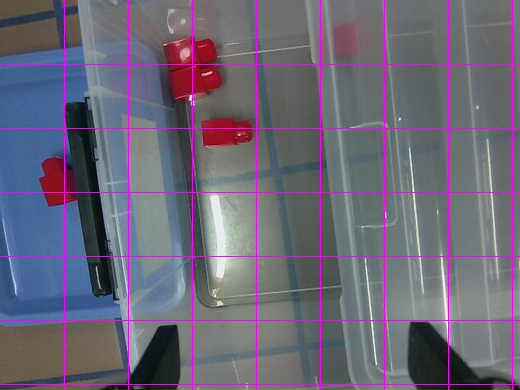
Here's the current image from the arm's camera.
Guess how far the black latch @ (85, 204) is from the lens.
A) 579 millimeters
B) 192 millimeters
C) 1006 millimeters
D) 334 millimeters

D

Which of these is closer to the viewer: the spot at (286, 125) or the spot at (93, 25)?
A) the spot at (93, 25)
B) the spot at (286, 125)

A

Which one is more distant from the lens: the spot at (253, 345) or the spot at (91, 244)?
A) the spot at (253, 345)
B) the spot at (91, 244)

A

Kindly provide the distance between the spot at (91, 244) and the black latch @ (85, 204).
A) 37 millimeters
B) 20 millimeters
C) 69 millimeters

A

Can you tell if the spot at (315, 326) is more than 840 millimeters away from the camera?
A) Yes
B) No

B

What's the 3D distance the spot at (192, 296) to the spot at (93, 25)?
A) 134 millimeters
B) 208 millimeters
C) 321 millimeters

C

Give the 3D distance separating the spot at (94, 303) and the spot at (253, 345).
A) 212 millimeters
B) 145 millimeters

A

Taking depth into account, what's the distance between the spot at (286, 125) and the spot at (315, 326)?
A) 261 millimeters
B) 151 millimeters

A

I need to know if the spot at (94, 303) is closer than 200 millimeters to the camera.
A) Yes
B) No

B

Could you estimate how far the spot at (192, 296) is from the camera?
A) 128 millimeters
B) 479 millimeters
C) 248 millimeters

B

